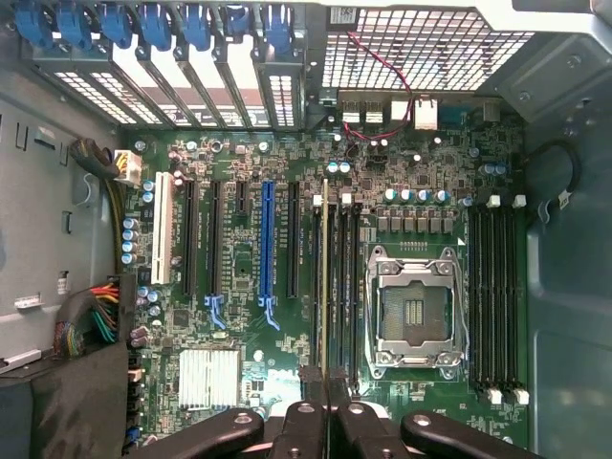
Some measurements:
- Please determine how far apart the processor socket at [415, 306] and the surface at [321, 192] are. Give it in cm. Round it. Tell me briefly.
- Somewhere around 12 centimetres.
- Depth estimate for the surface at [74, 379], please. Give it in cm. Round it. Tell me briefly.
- It's about 21 centimetres away.
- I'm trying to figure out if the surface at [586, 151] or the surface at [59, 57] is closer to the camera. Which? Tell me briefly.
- The surface at [59, 57] is in front.
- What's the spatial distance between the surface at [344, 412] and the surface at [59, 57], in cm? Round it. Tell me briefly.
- It comes to 22 centimetres.
